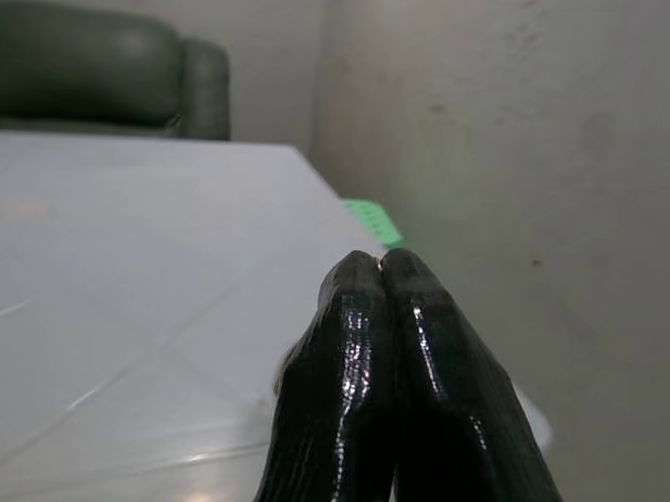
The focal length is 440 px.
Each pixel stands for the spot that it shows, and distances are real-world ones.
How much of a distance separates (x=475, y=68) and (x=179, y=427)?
2.699 ft

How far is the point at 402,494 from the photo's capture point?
0.217 ft

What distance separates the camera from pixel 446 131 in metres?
0.909

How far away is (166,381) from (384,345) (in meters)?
0.238

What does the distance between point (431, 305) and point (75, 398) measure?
25.2 centimetres

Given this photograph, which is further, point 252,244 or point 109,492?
point 252,244

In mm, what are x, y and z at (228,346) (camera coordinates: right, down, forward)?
(-74, 67, 306)

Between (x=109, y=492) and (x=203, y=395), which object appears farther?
(x=203, y=395)

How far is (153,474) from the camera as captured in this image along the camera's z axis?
211mm

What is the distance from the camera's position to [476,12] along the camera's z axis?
827mm

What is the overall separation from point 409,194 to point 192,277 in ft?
2.473

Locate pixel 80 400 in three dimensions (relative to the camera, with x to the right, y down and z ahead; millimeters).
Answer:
(-143, 84, 247)

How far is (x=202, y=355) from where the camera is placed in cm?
29.4

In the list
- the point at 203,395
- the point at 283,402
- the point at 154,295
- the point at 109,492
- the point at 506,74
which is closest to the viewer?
the point at 283,402

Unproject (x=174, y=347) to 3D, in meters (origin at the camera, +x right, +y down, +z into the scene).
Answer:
(-0.109, 0.066, 0.299)

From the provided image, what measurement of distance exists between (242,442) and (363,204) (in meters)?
0.834

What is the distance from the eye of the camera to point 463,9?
854 millimetres

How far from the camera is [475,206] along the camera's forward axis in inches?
32.88

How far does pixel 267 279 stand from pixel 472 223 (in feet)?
1.816

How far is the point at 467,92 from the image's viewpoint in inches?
33.47

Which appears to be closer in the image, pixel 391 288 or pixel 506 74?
pixel 391 288

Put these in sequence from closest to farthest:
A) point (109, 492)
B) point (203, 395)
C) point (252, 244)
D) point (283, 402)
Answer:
1. point (283, 402)
2. point (109, 492)
3. point (203, 395)
4. point (252, 244)

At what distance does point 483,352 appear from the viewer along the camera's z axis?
6.6 cm
